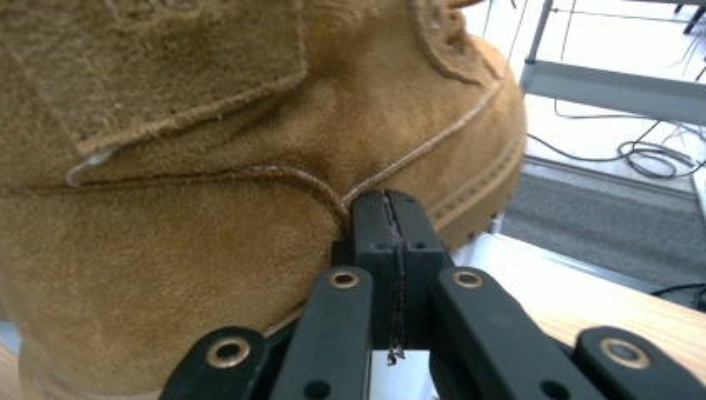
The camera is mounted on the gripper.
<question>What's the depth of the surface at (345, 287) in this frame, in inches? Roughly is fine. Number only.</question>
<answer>3</answer>
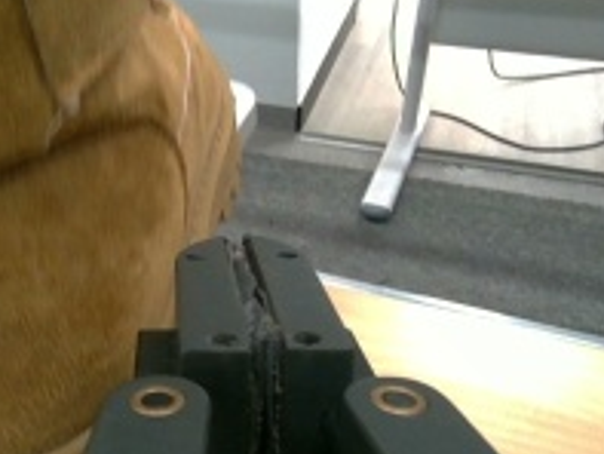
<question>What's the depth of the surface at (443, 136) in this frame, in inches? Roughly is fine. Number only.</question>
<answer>72</answer>
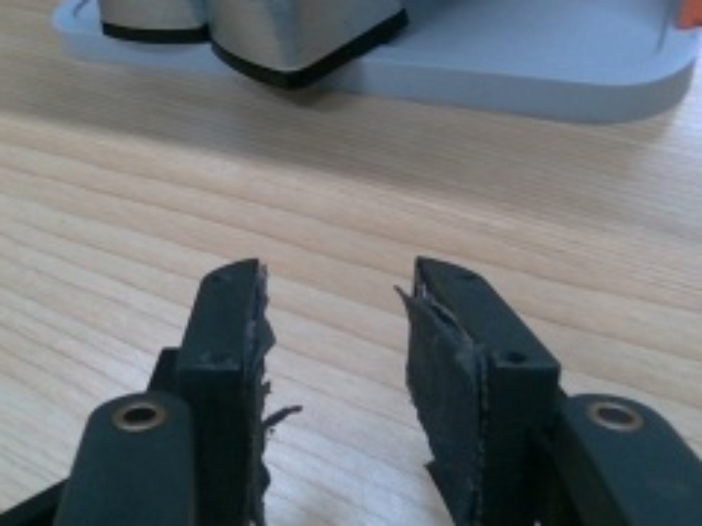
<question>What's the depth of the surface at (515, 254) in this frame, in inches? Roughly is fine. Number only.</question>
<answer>6</answer>
